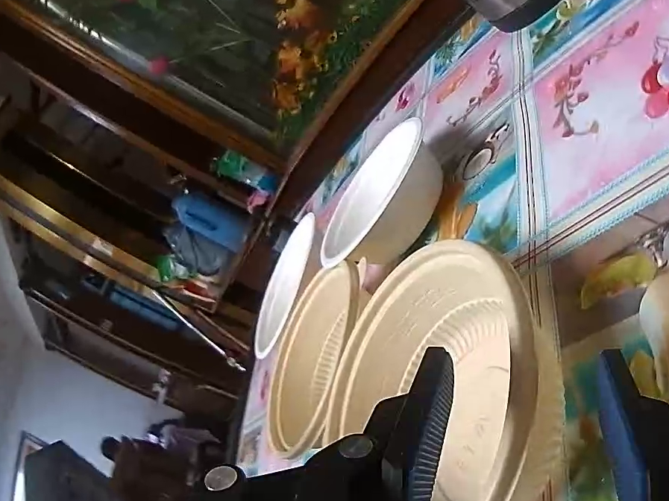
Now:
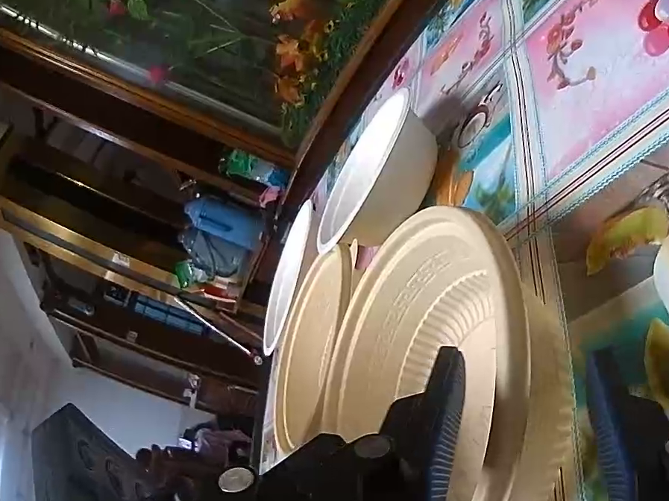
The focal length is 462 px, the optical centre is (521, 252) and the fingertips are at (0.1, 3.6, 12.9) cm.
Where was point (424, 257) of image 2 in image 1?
[433, 283]
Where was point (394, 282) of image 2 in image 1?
[403, 303]
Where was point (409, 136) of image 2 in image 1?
[420, 165]
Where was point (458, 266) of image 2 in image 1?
[464, 293]
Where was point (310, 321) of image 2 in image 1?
[307, 332]
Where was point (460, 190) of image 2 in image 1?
[464, 220]
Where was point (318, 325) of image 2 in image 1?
[315, 336]
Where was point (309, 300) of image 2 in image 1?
[307, 311]
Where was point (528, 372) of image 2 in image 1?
[533, 388]
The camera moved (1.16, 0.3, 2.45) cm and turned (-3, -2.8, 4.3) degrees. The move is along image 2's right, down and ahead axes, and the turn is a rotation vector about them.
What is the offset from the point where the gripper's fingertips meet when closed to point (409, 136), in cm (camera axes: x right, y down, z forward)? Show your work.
In image 1: (420, 165)
Lens distortion: too large to triangulate
Depth by eye: about 27.6 cm
Right of the camera: about -7.0 cm
Down from the camera: about -7.3 cm
Offset = (right, down, depth) - fingertips = (-7.0, -7.3, 27.6) - (0.1, 3.6, 12.9) = (-7.1, -10.9, 14.7) cm
Is that point where the fingertips would close? no
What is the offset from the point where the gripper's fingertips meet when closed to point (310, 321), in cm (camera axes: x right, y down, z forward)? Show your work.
In image 1: (307, 332)
Lens distortion: large, but it has little effect on this depth
Corrected for the turn = (307, 332) rotated by (3, 2.8, -4.3) degrees = (341, 320)
Disparity in x = 341 - 310 = 31 px
Pixels from centre = 341 - 521 = -180 px
Depth = (focal length * move right - pixels from centre * move ahead) / disparity = (462 * 1.16 - (-180) * 2.45) / 31 = (535.92 - (-441)) / 31 = 976.92 / 31 = 31.5 cm
Right of the camera: about -15.7 cm
Down from the camera: about 5.1 cm
Offset = (right, down, depth) - fingertips = (-15.7, 5.1, 31.5) - (0.1, 3.6, 12.9) = (-15.8, 1.5, 18.6) cm
Is that point where the fingertips would close? no
